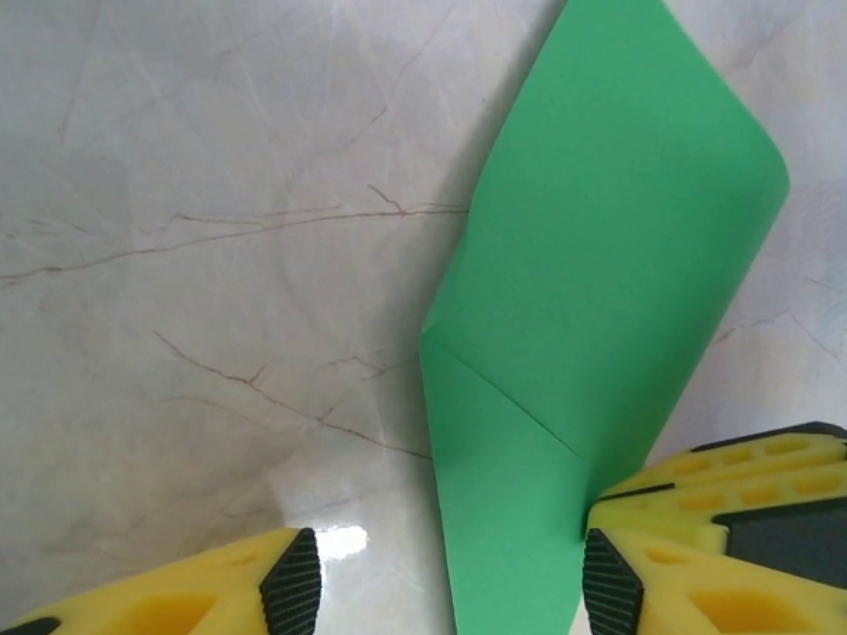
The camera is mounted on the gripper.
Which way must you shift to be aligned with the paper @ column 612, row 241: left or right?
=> right
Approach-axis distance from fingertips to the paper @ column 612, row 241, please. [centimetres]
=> around 6.3 cm
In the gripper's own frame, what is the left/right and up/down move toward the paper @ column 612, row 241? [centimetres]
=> 3.9 cm to the right and 3.6 cm up
